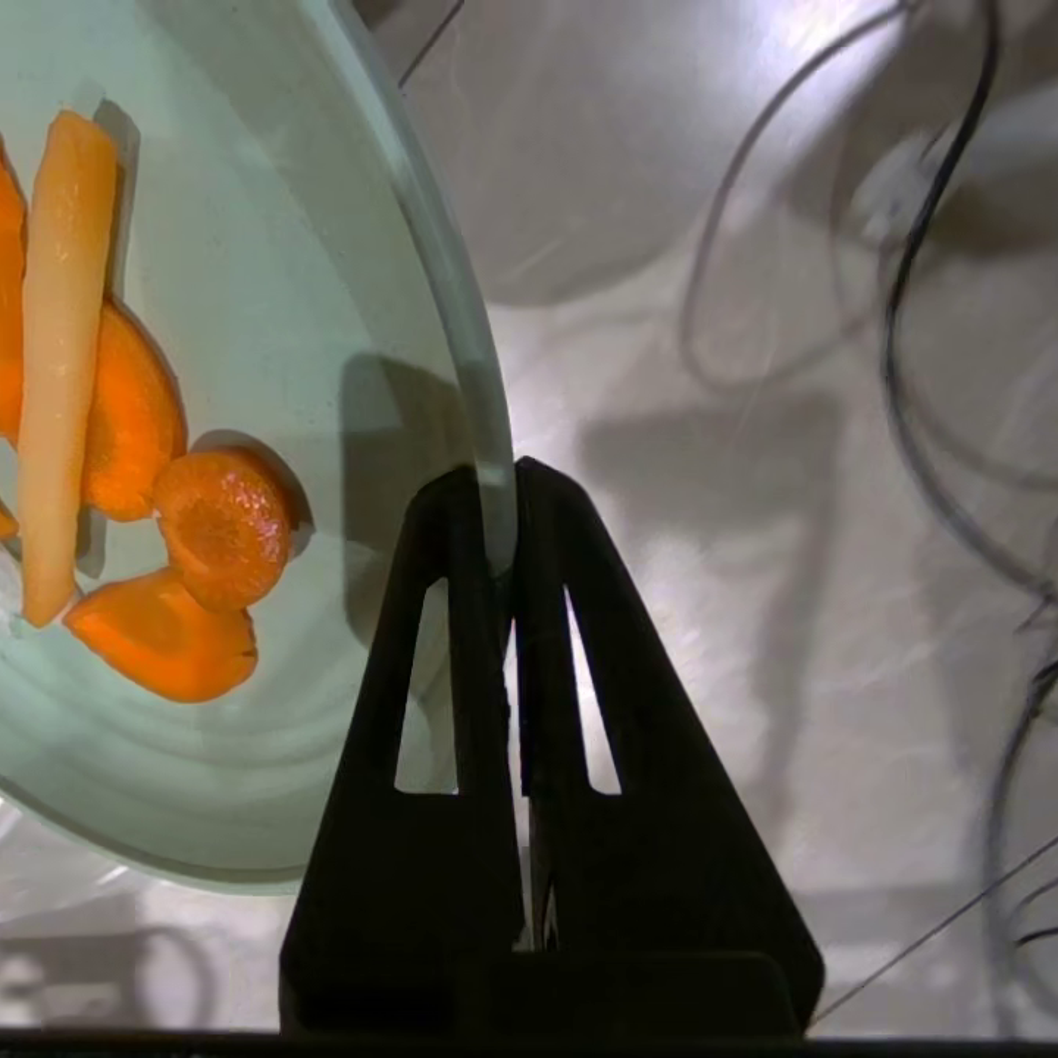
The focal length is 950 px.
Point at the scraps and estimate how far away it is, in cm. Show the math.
Position in the image: (65, 428)
Edges: (23, 365), (95, 373)
Size in the image = √((95 - 23)² + (373 - 365)²) = 72 px
Physical size ≈ 1.1 cm
Distance from the camera = focal length · physical size / size in the image = 950 · 1.1 / 72 = 14.5 cm
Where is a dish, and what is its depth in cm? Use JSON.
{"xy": [241, 237], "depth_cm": 13.6}
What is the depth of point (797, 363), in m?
0.563
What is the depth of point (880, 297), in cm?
54.8
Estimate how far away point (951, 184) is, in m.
0.530
